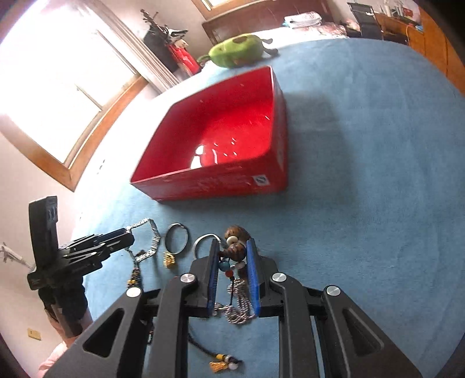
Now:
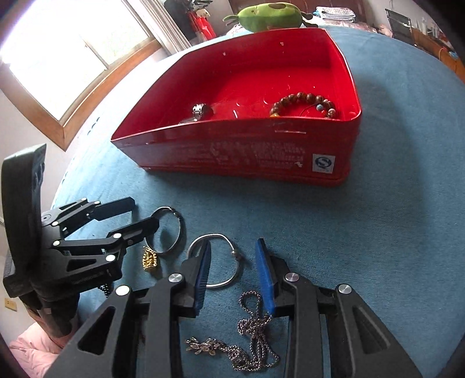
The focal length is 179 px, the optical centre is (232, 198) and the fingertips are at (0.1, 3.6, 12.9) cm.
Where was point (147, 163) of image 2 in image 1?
[158, 196]
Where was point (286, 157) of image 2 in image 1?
[239, 181]
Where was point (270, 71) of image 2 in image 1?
[236, 110]
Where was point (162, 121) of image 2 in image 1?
[165, 164]
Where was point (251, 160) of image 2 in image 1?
[222, 186]
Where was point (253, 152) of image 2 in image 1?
[221, 181]
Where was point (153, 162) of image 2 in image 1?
[163, 195]
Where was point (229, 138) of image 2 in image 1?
[206, 176]
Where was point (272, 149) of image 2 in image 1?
[230, 178]
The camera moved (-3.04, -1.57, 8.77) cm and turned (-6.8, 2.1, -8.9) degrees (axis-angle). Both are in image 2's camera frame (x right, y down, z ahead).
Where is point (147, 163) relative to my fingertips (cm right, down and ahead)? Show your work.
Match in image 1: (158, 196)
Lens distortion: small
Corrected for the turn = (158, 196) rotated by (6.8, -2.1, 8.9) degrees = (152, 162)
Shift in x = 152 − 147 = 5 px, too small to triangulate
Estimated depth ≈ 19.6 cm
Right of the camera ≈ -10.3 cm
Down from the camera ≈ -4.2 cm
From the fingertips = (right, down, depth) − fingertips = (-10.3, -4.2, 19.6) − (0.1, 3.6, 12.9) = (-10.4, -7.8, 6.7) cm
If I closed now, would that point be between the fingertips? no
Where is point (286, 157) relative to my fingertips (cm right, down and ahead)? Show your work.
Match in image 1: (239, 181)
Lens distortion: too large to triangulate
Estimated depth ≈ 11.4 cm
Right of the camera ≈ 3.7 cm
Down from the camera ≈ -2.7 cm
From the fingertips = (right, down, depth) − fingertips = (3.7, -2.7, 11.4) − (0.1, 3.6, 12.9) = (3.6, -6.3, -1.5) cm
If I closed now, would that point be between the fingertips? no
